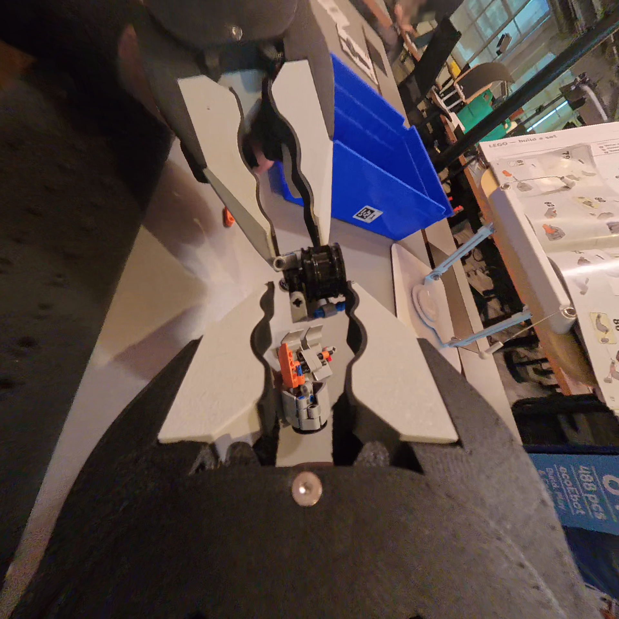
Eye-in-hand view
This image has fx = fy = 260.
When the spot at pixel <597, 1> and the spot at pixel <589, 492> are compared by camera distance, the farther is the spot at pixel <597, 1>.
Measured from the camera, the spot at pixel <462, 79> is 245 centimetres away.
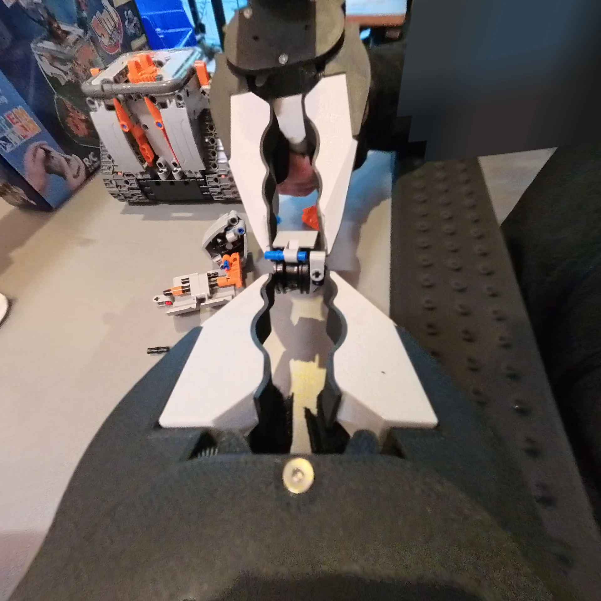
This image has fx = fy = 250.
When the spot at pixel <132, 413> and the spot at pixel <324, 520> are compared by camera distance, the farther is the spot at pixel <132, 413>.
Measured from the camera, the spot at pixel <36, 119> is 28 centimetres away.
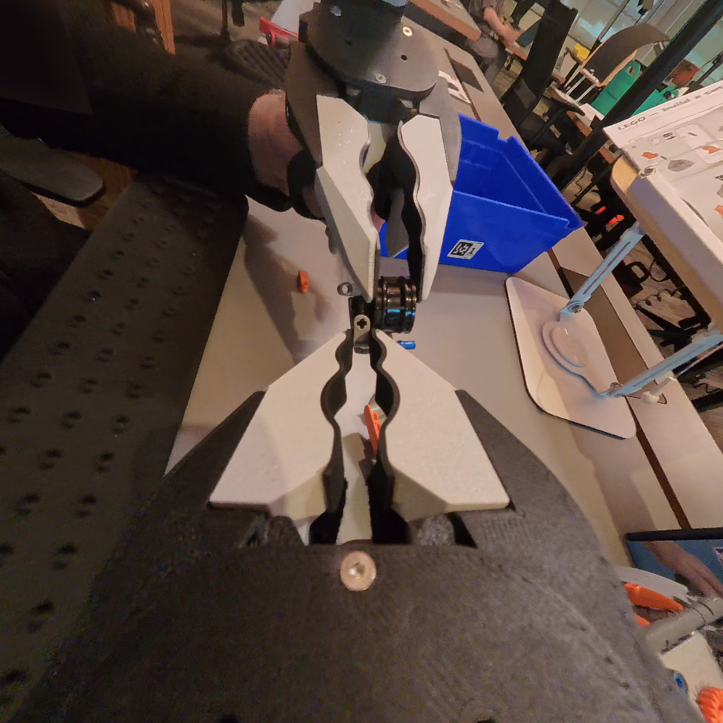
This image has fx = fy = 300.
When the spot at pixel <12, 662> and the spot at pixel <188, 216> are compared by camera distance, the farther is the spot at pixel <188, 216>.
Measured from the camera, the spot at pixel <589, 442> is 34 centimetres away.
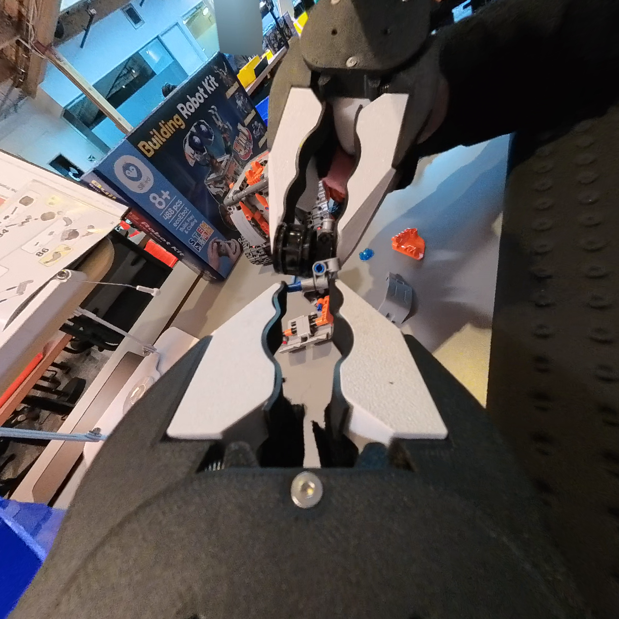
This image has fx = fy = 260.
When the spot at pixel <562, 149> and the spot at pixel <62, 177> are compared by camera distance, the farther is the spot at pixel <62, 177>.
Measured from the camera, the spot at pixel <592, 358> is 14 centimetres away.
